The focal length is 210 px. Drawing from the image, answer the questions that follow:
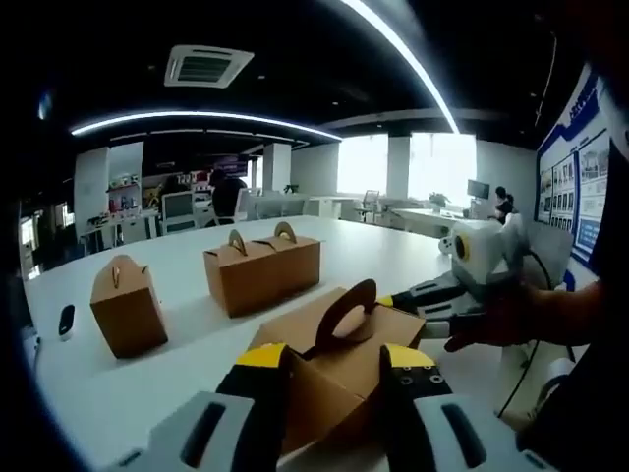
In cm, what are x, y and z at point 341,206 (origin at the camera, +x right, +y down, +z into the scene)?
(30.1, -111.2, 492.9)

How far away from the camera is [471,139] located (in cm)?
320.0

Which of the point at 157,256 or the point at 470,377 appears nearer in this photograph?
the point at 470,377

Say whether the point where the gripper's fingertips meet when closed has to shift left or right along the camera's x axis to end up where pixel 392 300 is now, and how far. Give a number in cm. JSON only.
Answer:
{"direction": "right", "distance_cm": 7.4}

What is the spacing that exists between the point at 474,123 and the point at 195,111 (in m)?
5.356

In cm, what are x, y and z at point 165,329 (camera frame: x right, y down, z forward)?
(-23.5, 11.0, 21.3)

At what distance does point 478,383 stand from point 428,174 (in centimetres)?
481.4

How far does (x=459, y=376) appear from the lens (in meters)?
0.171

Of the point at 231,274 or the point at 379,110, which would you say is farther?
the point at 379,110

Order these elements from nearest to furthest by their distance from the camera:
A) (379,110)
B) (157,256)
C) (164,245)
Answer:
1. (157,256)
2. (164,245)
3. (379,110)

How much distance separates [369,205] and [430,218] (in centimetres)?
280.1

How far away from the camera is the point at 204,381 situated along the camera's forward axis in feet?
0.516

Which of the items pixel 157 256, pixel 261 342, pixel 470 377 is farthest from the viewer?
pixel 157 256

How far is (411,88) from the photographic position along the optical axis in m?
2.361

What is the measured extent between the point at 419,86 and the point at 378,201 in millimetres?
2894

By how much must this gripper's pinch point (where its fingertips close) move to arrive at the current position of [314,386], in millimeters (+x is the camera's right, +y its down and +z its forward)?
(-6, 21, -30)

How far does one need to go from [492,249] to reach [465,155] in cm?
479.5

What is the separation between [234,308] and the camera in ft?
0.904

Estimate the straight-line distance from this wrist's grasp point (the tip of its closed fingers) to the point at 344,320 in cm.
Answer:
2.8

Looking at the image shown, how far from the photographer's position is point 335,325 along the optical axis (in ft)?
0.419

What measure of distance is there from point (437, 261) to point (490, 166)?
4.418 m

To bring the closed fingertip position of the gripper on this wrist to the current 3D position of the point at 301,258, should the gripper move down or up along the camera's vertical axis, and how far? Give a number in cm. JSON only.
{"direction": "up", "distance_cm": 4.2}

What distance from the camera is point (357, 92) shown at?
2777 mm

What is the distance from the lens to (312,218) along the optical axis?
124.9 centimetres

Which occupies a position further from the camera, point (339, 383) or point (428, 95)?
point (428, 95)

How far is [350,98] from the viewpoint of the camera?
304.5 centimetres

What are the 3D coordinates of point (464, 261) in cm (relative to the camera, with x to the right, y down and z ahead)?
(13.0, 0.8, 16.9)
